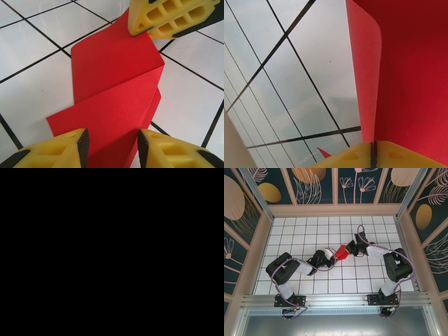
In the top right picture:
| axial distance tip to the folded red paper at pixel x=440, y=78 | 3 centimeters |
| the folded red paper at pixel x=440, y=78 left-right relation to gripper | right |
